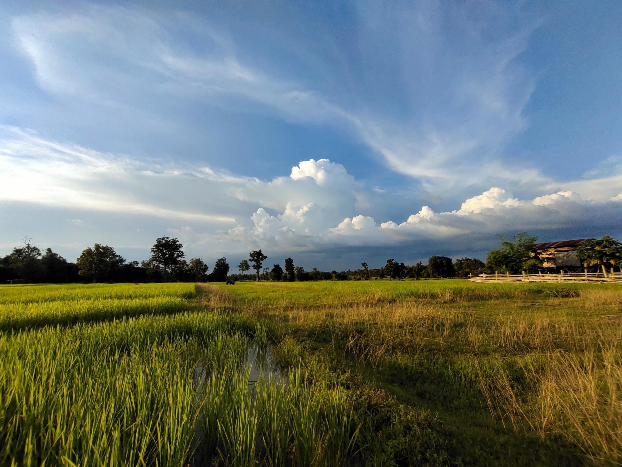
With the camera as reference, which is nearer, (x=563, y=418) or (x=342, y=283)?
(x=563, y=418)

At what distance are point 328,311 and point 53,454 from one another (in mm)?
10167

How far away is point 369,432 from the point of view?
2986 mm

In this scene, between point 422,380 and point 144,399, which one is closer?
point 144,399

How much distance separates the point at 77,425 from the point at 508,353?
777 cm

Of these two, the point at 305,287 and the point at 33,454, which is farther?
the point at 305,287

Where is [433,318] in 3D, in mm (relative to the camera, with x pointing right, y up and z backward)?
(4667, -3249, -9414)

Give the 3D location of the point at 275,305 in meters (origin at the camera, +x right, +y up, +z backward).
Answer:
(-2.05, -4.18, -14.36)

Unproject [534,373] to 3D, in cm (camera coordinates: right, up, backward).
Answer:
(409, -257, -453)

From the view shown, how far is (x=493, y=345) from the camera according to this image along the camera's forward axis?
644 cm

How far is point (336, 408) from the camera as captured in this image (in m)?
3.09

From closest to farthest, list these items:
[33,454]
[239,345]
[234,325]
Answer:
1. [33,454]
2. [239,345]
3. [234,325]

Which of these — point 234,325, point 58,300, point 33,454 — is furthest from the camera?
point 58,300

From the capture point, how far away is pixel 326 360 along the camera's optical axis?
534 cm

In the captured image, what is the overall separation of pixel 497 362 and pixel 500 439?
8.79 ft

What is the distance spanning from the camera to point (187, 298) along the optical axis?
59.4ft

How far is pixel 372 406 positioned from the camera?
349 cm

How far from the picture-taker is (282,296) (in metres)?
19.1

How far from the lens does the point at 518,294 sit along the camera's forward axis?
1689 centimetres

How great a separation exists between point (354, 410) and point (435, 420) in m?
1.03

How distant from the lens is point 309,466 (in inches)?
96.3

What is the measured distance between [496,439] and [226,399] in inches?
134

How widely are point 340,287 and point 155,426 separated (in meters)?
21.8
